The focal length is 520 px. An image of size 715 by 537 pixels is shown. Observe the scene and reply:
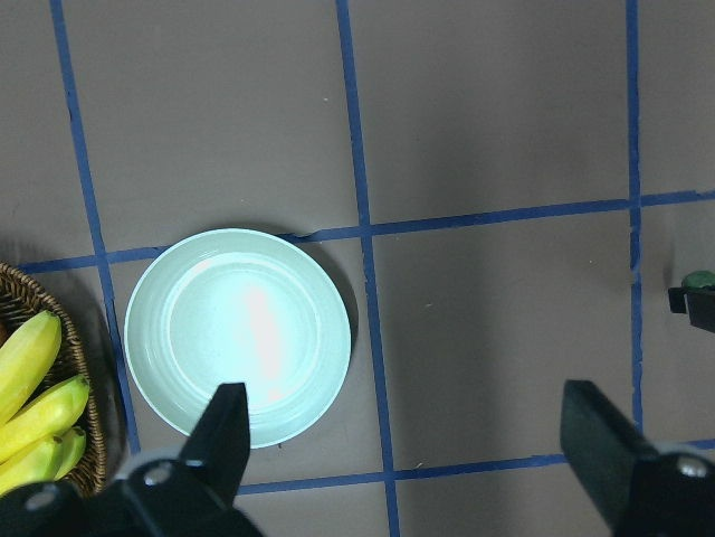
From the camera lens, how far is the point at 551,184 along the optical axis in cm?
45.6

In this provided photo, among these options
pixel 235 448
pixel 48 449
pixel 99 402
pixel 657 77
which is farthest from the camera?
pixel 99 402

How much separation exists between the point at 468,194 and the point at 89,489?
1.404 ft

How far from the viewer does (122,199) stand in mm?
458

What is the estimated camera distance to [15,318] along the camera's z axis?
464mm

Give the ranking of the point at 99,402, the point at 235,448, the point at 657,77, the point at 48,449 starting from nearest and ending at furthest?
the point at 235,448, the point at 48,449, the point at 657,77, the point at 99,402

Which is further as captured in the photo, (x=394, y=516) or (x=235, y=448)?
(x=394, y=516)

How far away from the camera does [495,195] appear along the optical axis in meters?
0.46

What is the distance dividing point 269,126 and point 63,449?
31.9cm

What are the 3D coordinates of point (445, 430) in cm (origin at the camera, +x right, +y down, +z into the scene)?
(7.5, 15.5, 49.5)

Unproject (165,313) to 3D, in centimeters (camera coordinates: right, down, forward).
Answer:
(-17.7, 4.2, 46.3)

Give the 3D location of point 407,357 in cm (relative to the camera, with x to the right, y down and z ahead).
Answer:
(3.8, 8.4, 48.2)

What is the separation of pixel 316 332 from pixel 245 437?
331 millimetres

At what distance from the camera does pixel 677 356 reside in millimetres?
483

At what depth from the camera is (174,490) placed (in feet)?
0.31

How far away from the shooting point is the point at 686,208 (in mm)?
461

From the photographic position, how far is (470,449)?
1.635 feet

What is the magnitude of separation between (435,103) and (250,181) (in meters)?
0.17

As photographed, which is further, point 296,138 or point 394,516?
point 394,516

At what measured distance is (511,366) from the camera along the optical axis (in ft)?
1.59

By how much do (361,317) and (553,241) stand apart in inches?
7.26

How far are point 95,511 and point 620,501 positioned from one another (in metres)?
0.10
